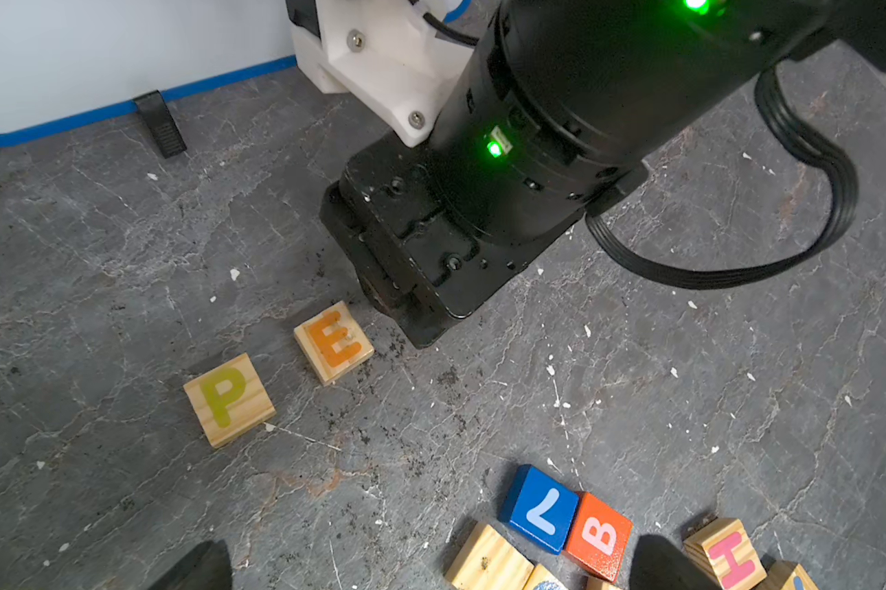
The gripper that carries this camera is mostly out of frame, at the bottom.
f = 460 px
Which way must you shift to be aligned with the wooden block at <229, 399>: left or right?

left

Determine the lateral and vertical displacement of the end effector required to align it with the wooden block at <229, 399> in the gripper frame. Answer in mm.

left 92 mm; down 40 mm

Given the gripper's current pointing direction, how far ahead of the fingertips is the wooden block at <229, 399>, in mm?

108 mm

